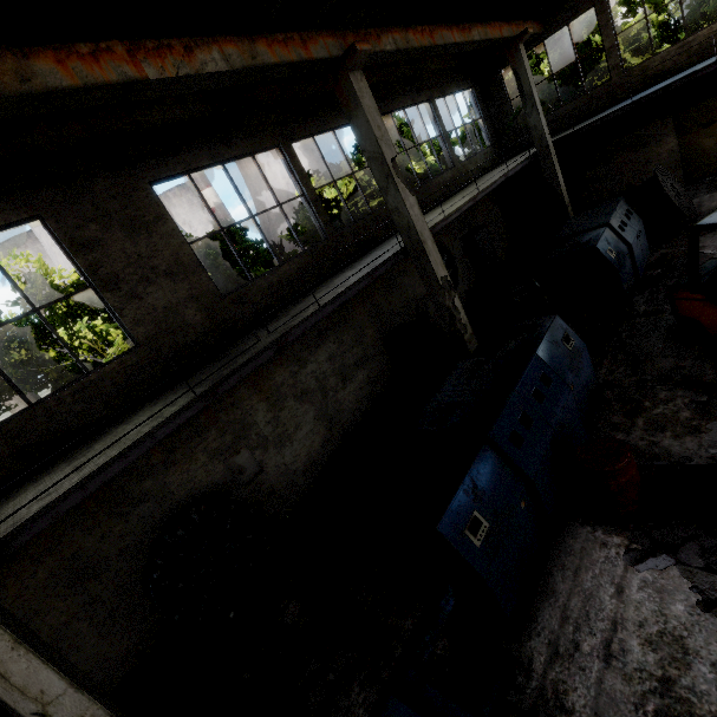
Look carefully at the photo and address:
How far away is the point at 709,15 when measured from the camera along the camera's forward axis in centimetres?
2747

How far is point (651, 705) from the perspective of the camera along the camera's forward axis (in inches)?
140

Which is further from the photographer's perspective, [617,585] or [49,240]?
[49,240]

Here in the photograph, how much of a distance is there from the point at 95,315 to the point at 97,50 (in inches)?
641

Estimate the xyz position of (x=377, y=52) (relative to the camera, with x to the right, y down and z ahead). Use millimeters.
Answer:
(395, -6467, 8059)

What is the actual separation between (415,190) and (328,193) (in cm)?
737

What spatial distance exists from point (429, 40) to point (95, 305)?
15857 millimetres

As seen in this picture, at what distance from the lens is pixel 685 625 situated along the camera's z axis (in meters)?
3.93

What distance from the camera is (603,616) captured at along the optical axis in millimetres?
4334

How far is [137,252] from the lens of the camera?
7.31m

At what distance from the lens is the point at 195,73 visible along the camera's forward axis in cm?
530

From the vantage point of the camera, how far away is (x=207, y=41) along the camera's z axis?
546cm

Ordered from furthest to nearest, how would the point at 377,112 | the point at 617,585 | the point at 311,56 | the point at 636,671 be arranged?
the point at 377,112 > the point at 311,56 > the point at 617,585 > the point at 636,671

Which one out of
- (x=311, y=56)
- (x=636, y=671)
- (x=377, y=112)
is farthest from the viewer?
(x=377, y=112)

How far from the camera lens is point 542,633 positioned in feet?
14.6

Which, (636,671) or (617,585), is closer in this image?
(636,671)

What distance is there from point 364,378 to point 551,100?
19846 millimetres

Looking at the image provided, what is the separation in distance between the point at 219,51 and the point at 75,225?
12.5 feet

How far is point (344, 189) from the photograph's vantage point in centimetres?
1948

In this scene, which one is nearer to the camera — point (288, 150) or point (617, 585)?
point (617, 585)

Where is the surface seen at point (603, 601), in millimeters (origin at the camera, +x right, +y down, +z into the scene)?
(2896, 2883, 4456)

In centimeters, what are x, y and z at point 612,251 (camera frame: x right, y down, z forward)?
(654, -277, 979)

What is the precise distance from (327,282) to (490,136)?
1372 centimetres
